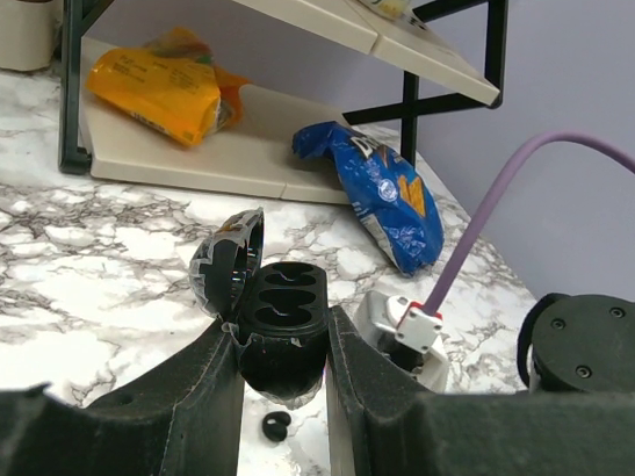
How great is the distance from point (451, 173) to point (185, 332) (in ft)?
2.467

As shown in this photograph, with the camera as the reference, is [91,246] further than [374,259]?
No

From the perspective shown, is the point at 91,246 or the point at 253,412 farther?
the point at 91,246

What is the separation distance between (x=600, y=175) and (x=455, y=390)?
0.489 meters

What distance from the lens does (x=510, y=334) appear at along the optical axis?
669 millimetres

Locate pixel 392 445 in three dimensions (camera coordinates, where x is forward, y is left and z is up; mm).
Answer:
(44, -7, -20)

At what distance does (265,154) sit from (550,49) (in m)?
0.586

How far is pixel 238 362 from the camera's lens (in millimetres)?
117

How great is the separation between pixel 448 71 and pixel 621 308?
0.401m

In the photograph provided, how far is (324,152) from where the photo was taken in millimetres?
587

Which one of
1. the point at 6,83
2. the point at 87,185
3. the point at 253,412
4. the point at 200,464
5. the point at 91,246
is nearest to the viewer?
the point at 200,464

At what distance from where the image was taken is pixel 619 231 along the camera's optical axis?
2.450ft

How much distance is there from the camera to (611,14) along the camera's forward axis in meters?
0.766

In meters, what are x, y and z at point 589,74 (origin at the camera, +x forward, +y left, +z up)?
(0.788, -0.461, 0.276)

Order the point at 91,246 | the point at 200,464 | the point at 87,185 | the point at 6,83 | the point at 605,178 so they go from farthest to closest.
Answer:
the point at 605,178
the point at 6,83
the point at 87,185
the point at 91,246
the point at 200,464

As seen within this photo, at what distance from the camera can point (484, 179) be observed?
927 mm

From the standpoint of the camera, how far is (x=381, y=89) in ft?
2.918

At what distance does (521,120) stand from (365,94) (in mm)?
300

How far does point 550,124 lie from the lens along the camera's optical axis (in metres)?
0.833

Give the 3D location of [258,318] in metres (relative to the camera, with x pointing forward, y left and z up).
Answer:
(0.122, 0.016, -0.022)

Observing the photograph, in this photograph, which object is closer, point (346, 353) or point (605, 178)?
point (346, 353)

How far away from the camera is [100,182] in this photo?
1.496ft

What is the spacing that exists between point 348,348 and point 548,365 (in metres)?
0.149
